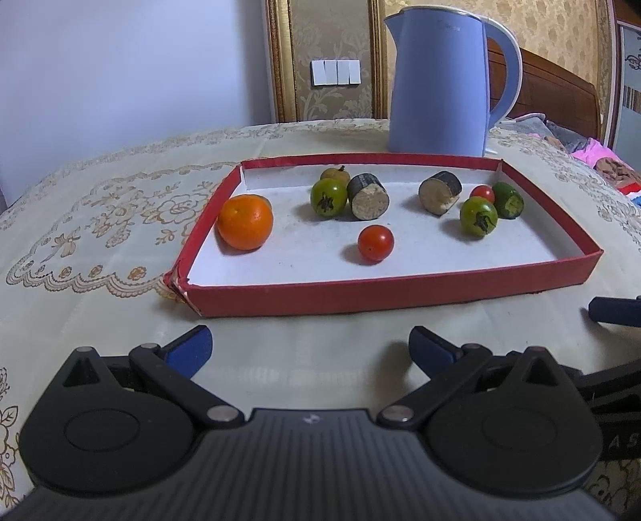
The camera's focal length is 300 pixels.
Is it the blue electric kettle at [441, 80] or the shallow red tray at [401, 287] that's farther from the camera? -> the blue electric kettle
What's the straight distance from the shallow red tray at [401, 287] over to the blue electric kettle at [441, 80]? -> 30.8 cm
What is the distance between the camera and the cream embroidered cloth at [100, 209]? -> 33.6 cm
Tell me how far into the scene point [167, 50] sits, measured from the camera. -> 73.8 cm
